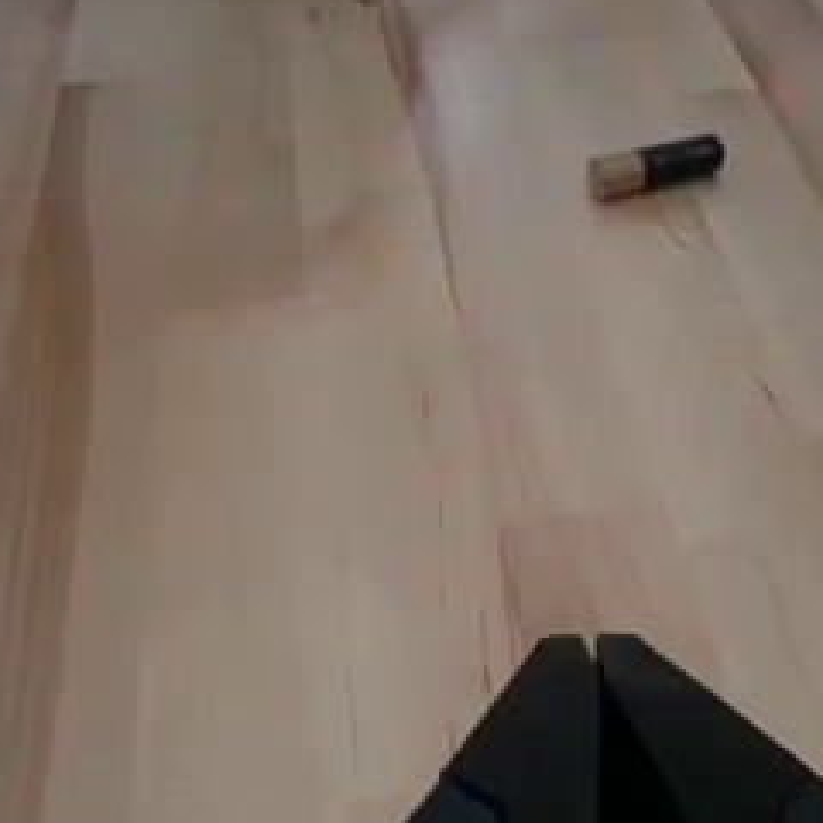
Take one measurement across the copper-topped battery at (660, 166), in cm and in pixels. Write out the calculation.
True span ≈ 4.7 cm
Opposite edges: (593, 181), (720, 154)
Span in the image = √((720 - 593)² + (181 - 154)²) = 130 px
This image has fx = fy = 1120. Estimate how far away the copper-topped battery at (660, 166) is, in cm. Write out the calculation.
Depth = focal length · true span / span in the image = 1120 · 4.7 / 130 = 40.5 cm
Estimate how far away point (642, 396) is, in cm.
32.9
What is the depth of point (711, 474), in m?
0.308
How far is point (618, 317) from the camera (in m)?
0.353
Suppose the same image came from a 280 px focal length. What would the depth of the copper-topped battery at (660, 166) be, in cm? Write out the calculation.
Depth = focal length · true span / span in the image = 280 · 4.7 / 130 = 10.1 cm
